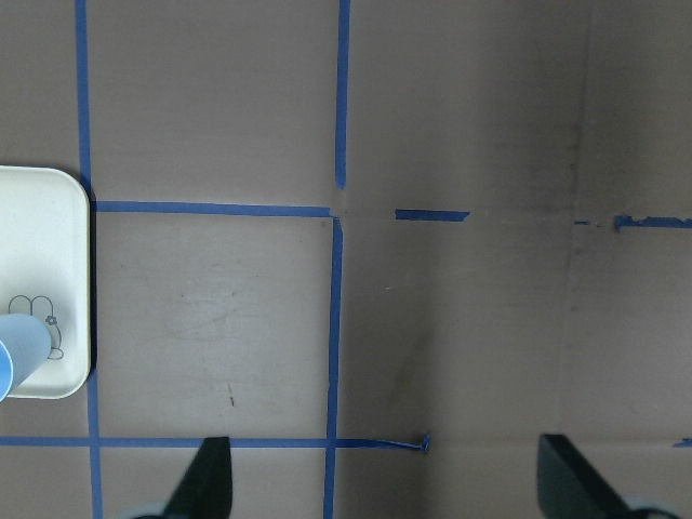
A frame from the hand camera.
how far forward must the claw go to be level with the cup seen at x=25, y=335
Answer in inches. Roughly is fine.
11 in
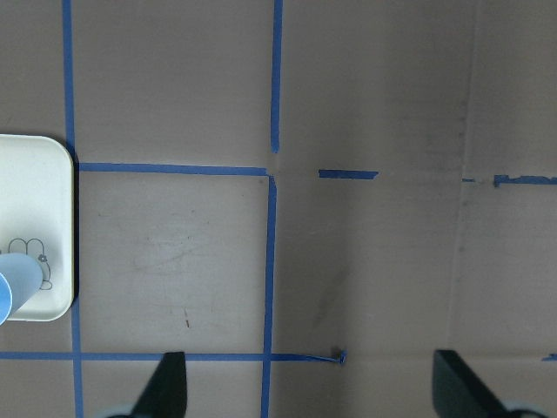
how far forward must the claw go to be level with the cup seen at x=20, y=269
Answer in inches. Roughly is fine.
11 in
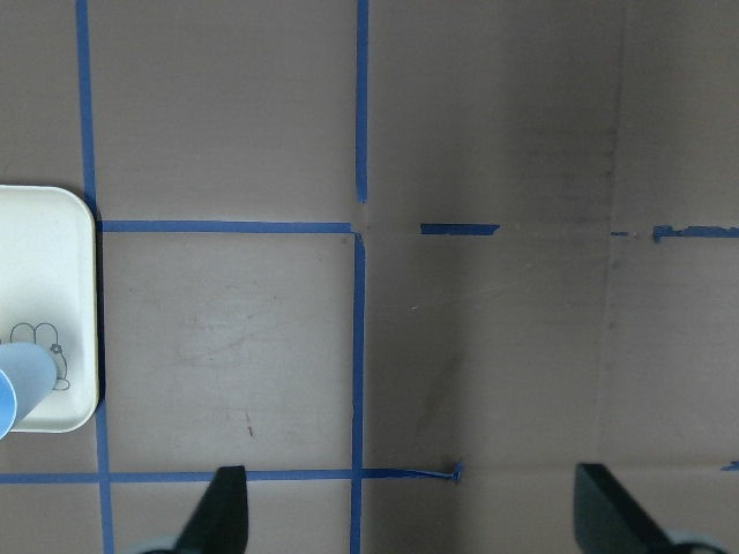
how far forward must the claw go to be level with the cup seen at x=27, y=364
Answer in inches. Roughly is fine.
11 in
